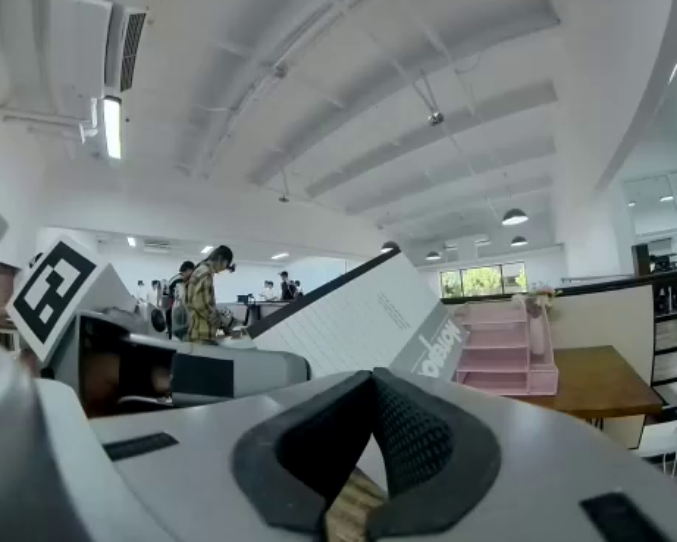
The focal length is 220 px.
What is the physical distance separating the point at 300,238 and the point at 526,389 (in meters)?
5.410

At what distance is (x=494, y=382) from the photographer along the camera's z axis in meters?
0.604

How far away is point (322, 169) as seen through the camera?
4.512m

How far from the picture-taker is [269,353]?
122 millimetres

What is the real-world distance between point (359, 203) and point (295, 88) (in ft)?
11.722

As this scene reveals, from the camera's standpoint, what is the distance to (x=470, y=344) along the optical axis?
607 millimetres

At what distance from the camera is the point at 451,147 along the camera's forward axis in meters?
3.420

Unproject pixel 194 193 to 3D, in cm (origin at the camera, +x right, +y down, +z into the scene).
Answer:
(-297.2, -152.5, 408.6)

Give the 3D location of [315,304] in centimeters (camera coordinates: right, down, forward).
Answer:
(-1.8, 2.6, 17.3)

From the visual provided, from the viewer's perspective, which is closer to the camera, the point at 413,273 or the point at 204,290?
the point at 413,273

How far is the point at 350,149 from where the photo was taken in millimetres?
3800

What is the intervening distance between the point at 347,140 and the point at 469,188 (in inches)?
124.00

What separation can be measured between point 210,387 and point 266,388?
0.097 ft

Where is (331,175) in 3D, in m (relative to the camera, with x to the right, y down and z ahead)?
(-0.206, -2.150, 4.779)

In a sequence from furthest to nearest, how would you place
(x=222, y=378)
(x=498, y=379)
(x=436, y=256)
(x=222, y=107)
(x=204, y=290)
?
(x=436, y=256)
(x=222, y=107)
(x=204, y=290)
(x=498, y=379)
(x=222, y=378)

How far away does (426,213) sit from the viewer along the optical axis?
564.2cm

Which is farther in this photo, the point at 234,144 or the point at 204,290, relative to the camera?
the point at 234,144

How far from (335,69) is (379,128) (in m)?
1.358

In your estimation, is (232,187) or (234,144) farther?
(232,187)

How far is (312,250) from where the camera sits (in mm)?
5652

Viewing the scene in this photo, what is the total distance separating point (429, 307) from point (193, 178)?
4998 millimetres

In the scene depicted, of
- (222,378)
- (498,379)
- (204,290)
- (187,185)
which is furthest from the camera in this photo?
(187,185)

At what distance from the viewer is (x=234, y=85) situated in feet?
6.525
